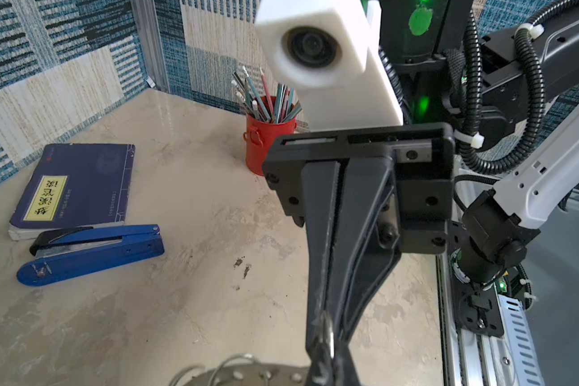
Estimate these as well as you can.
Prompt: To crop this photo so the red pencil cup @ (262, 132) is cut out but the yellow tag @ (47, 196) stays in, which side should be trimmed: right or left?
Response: Right

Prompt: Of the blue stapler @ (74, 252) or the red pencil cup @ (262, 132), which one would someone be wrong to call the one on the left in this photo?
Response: The red pencil cup

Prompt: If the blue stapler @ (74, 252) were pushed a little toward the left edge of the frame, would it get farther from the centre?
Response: Yes

